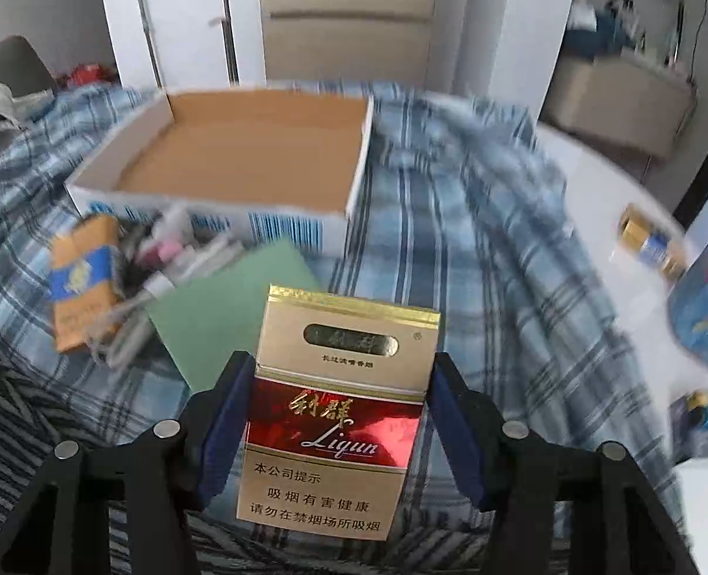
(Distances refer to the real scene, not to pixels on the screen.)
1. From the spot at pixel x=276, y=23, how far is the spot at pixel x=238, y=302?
Measured in 3D, the distance from the spot at pixel x=276, y=23 to the spot at pixel x=238, y=302 is 1.067 meters.
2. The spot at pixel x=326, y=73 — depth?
The distance between the lens and the spot at pixel x=326, y=73 is 1.012 meters.
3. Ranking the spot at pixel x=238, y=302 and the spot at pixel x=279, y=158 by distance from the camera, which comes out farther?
Of the two, the spot at pixel x=238, y=302 and the spot at pixel x=279, y=158, the farther is the spot at pixel x=279, y=158.
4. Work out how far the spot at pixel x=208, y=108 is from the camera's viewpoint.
The camera is separated from the spot at pixel x=208, y=108 by 0.345 meters.
